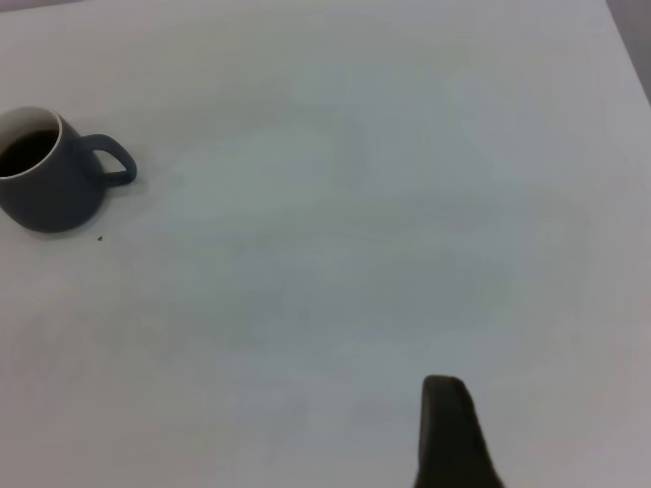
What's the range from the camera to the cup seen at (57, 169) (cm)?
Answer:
About 51.2 centimeters from the camera.
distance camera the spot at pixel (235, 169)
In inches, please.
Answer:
The camera is 22.9 inches from the spot at pixel (235, 169).
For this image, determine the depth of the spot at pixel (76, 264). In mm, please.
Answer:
544 millimeters or so.
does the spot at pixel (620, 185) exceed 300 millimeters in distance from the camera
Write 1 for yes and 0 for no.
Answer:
1
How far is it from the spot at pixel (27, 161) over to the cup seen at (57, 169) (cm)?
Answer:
Roughly 6.0 centimeters in a straight line.
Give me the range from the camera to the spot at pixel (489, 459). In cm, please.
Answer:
44.2 centimeters or so.
